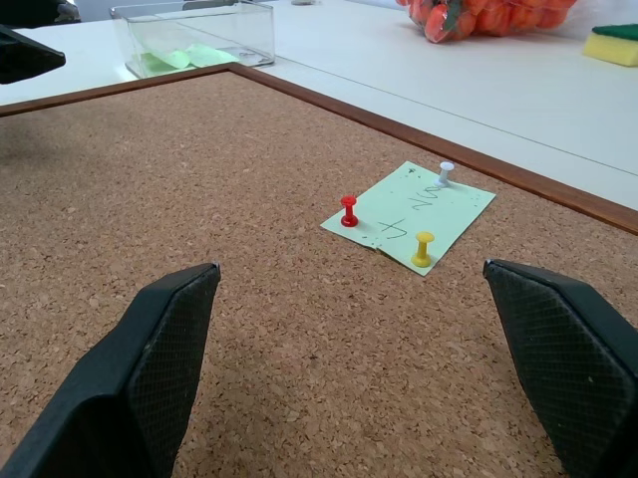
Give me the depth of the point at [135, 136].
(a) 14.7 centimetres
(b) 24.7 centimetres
b
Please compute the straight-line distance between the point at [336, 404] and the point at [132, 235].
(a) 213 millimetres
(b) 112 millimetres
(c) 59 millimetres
b
